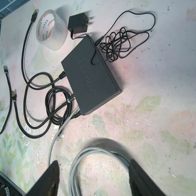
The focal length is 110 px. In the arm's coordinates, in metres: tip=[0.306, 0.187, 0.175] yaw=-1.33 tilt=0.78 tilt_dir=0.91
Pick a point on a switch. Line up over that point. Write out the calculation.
Switch: pixel (90, 76)
Where the gripper would land: (131, 136)
Gap right in the image ≈ -0.080 m
Gap up in the image ≈ 0.126 m
Image right, in the arm's axes = (cos(yaw), sin(yaw)) = (cos(-1.33), sin(-1.33)) = (0.238, -0.971)
Image up, in the arm's axes = (-sin(yaw), cos(yaw)) = (0.971, 0.238)
Move = gap right × image right + gap up × image up = -0.080 × (0.238, -0.971) + 0.126 × (0.971, 0.238) = (0.103, 0.108) m
New position = tip + move = (0.306, 0.187) + (0.103, 0.108) = (0.409, 0.295) m
Length of the move = √(0.103² + 0.108²) = 0.149 m
Lined up before moving (within 0.02 m)? 0.149 ≥ 0.02, so no
